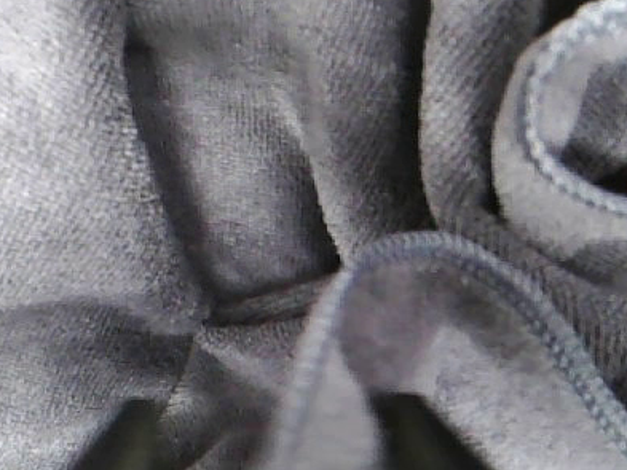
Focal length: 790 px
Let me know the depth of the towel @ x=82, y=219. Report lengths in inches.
5.3 inches
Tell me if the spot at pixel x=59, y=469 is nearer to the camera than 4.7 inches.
No
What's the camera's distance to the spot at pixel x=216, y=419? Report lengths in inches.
7.0 inches
